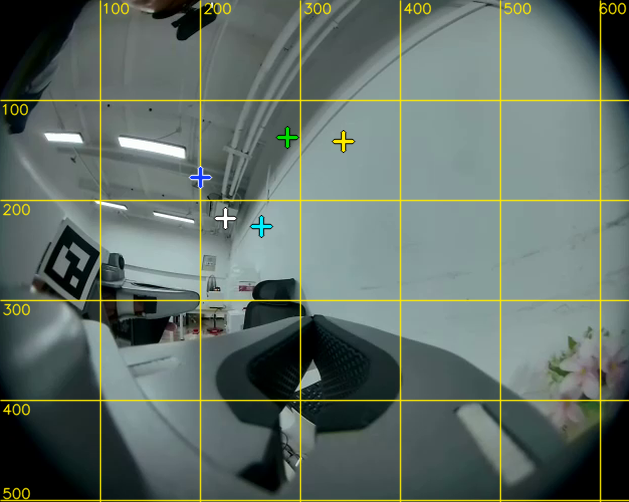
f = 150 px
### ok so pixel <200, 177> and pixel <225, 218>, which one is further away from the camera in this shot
pixel <225, 218>

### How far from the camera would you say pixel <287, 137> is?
1.53m

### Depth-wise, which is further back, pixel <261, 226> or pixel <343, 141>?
pixel <261, 226>

